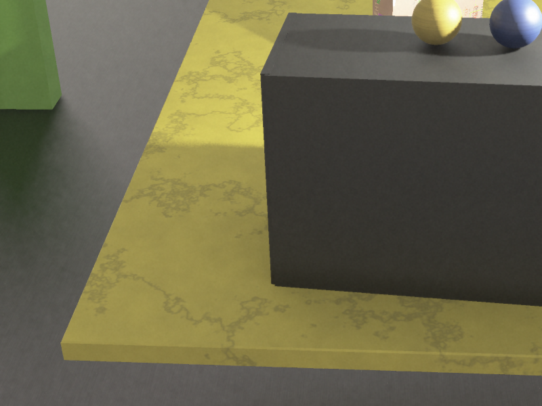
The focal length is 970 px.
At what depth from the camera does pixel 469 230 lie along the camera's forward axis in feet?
3.63

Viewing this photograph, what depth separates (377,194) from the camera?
1.10 metres

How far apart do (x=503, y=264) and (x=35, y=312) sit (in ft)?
4.97

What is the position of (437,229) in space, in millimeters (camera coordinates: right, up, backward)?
(192, -30, -1115)

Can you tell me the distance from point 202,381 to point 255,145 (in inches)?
31.03

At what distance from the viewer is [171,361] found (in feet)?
3.70

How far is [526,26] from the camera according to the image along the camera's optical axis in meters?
1.05

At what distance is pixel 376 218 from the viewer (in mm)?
1123

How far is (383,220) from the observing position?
1.12m

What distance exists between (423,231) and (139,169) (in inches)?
20.50

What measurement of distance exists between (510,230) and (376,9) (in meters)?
0.60

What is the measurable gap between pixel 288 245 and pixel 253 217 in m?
0.18

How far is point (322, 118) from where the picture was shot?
1.07m

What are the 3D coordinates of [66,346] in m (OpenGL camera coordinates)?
(-0.240, -0.169, -1.130)

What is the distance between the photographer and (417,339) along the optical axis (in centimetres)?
110.4

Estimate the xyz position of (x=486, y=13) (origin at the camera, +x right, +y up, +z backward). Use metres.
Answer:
(0.439, 0.386, -1.962)

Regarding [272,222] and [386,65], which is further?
[272,222]

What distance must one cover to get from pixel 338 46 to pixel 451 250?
27.2cm

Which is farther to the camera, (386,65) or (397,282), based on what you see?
(397,282)

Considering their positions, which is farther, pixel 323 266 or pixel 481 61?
pixel 323 266

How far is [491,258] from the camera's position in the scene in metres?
1.12
